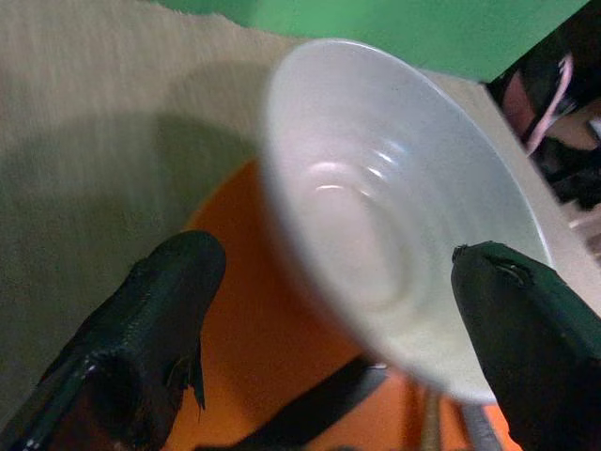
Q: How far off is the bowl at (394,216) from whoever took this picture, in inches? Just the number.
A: 8.0
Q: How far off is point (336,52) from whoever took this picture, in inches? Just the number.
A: 6.4
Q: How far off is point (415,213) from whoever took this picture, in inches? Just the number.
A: 8.0
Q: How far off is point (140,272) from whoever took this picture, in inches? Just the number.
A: 3.0
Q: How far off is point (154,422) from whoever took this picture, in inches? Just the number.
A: 2.6
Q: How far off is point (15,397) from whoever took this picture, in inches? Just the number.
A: 4.5
